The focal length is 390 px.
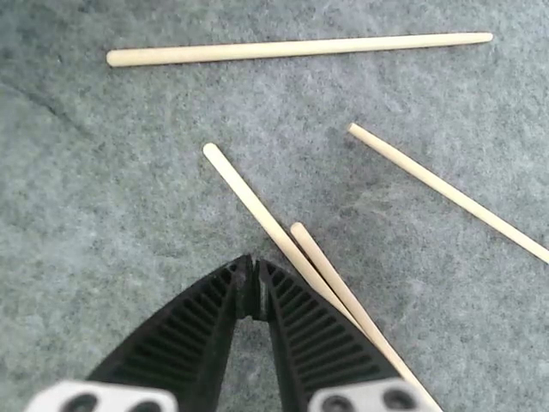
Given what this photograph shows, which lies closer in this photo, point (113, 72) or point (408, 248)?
point (113, 72)

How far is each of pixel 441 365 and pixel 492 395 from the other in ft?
0.111

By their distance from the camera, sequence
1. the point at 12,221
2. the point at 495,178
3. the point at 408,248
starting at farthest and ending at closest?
1. the point at 495,178
2. the point at 408,248
3. the point at 12,221

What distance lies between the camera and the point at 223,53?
15.7cm

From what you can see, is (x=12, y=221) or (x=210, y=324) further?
(x=12, y=221)

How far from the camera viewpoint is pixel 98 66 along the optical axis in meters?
0.142

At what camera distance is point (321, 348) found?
92 mm

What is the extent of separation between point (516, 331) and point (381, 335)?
8.2cm

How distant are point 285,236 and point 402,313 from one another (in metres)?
0.065

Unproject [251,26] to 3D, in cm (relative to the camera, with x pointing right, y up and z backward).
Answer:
(-1.3, 7.8, -16.7)

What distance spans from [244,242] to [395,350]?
8.2 centimetres

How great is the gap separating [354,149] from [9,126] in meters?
0.133

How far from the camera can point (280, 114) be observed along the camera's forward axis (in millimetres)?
167

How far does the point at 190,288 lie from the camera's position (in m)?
0.111

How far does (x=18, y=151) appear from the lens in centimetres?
12.8

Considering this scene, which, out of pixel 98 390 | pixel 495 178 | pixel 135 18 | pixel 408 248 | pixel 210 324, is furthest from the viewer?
pixel 495 178

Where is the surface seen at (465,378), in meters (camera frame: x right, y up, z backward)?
(0.084, -0.079, -0.179)

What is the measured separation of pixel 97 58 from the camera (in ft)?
0.468

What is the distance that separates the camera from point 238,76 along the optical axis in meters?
0.162

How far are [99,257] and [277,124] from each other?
0.284 feet

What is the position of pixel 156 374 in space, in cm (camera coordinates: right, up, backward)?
(-2.7, -3.6, -8.2)

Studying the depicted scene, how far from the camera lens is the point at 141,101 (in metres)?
0.146

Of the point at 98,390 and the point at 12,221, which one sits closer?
the point at 98,390
